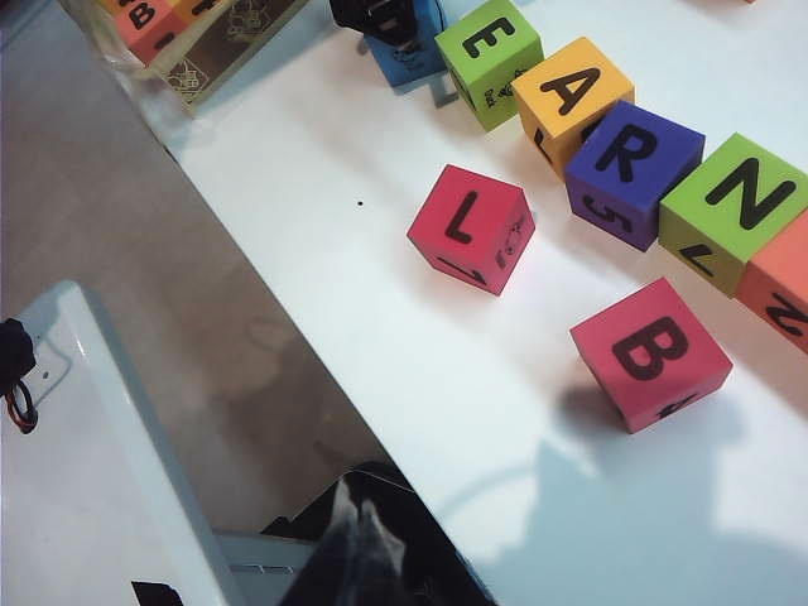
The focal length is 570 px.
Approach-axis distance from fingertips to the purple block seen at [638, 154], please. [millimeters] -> Estimated 234 millimeters.
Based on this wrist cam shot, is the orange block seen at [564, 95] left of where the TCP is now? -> no
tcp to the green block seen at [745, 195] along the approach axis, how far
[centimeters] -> About 20.0 centimeters, forward only.
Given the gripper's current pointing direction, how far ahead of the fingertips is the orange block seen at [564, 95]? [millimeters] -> Something like 279 millimeters.
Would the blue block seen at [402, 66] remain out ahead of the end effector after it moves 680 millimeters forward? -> no
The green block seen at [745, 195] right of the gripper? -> yes
